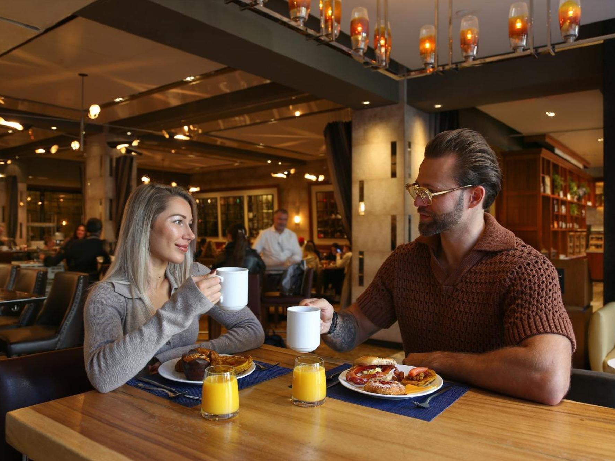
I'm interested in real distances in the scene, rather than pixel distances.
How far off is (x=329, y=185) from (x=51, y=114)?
699 centimetres

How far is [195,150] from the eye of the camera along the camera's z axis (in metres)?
10.3

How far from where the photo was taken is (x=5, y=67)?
564cm

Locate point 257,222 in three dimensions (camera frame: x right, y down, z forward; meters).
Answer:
(-1.49, -0.25, 14.38)

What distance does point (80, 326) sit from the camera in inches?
141

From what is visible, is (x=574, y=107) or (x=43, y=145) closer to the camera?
(x=574, y=107)

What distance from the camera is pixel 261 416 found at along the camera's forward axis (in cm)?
118

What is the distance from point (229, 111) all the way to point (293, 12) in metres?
4.30

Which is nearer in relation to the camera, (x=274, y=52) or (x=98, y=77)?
(x=274, y=52)

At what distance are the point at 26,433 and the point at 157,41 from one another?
10.3ft

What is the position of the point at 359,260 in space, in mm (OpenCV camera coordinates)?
(646, 379, 6086)

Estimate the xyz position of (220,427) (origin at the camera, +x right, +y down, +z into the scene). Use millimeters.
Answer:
(-200, 454, 1113)

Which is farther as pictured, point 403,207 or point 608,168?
point 403,207

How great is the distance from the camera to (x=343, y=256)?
30.8 feet

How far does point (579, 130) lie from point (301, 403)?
29.3ft

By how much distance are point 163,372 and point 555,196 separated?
10.1 meters

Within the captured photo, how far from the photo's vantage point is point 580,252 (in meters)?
13.0

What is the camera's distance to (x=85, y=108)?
293 inches

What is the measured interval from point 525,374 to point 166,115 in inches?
284

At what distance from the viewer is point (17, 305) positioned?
10.5 ft

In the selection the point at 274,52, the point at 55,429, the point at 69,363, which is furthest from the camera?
the point at 274,52

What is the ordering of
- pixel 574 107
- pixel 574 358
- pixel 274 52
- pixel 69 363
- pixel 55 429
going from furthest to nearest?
pixel 574 107, pixel 574 358, pixel 274 52, pixel 69 363, pixel 55 429

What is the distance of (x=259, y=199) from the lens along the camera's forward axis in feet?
46.9
